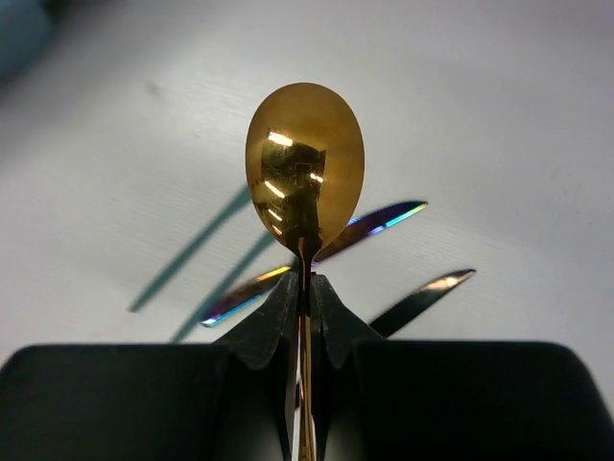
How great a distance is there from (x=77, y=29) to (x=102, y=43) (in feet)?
0.09

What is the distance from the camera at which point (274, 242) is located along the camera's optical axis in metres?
0.32

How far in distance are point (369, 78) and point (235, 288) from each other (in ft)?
0.69

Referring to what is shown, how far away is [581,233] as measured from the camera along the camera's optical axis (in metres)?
0.29

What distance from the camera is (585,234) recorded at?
29.4 centimetres

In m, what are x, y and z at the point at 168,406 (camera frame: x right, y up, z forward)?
(-0.012, -0.016, 0.034)

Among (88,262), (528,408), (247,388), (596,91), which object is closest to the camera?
(528,408)

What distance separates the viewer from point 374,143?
0.31 m

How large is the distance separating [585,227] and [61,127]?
454mm

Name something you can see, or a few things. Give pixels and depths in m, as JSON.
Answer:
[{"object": "gold spoon", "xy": [305, 178], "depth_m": 0.128}]

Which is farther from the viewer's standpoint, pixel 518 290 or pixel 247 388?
pixel 518 290

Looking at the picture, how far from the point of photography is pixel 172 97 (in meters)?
0.33

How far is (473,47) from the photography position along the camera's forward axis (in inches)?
11.90

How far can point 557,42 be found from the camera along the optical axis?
0.30 m

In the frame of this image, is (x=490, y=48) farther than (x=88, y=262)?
No

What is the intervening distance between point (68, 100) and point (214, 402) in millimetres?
385

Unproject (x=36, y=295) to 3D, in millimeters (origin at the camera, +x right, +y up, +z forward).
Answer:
(-246, -61, 345)

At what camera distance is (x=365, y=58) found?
31.2 centimetres
